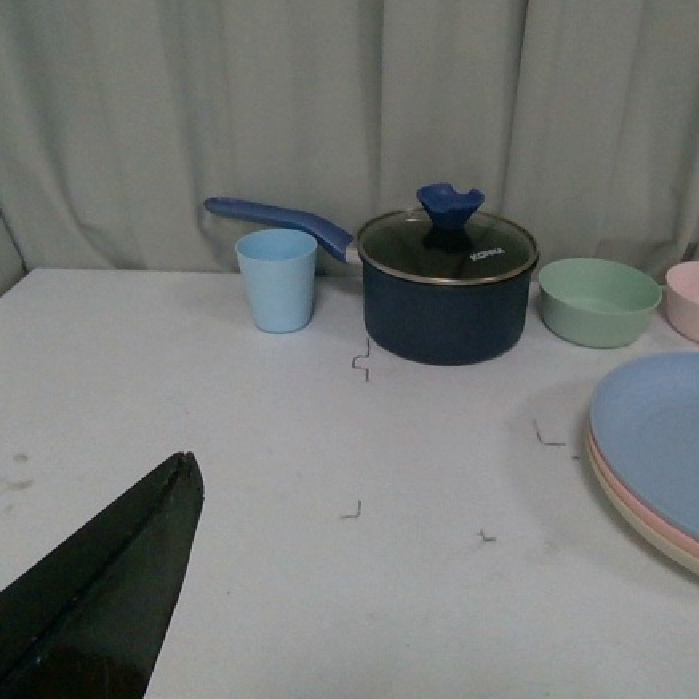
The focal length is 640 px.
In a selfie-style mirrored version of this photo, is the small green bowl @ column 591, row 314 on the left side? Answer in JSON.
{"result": "yes"}

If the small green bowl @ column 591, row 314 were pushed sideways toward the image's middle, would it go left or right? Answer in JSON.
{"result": "left"}

